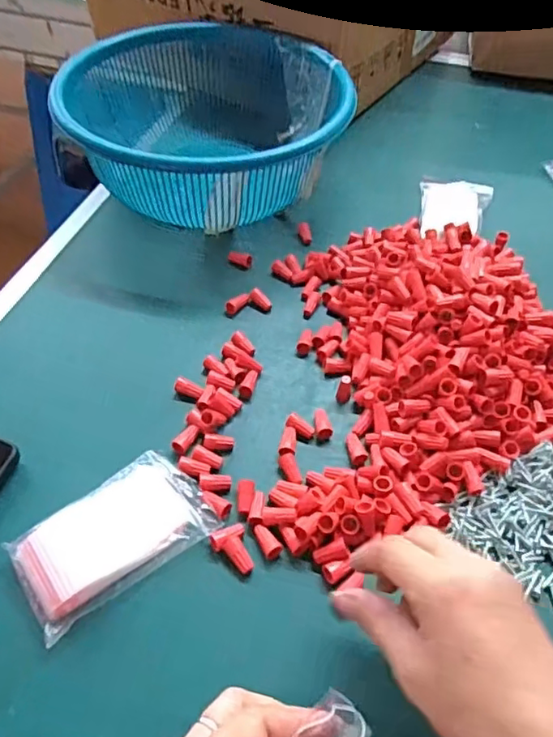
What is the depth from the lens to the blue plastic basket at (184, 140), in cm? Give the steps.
Edges: (47, 104), (358, 104)
Real span parallel to the image plane ≈ 32.1 cm
Span in pixels = 358 − 47 = 311 px
Focal length ≈ 580 px
Depth = focal length × real span ÷ span in pixels = 580 × 32.1 ÷ 311 = 59.9 cm
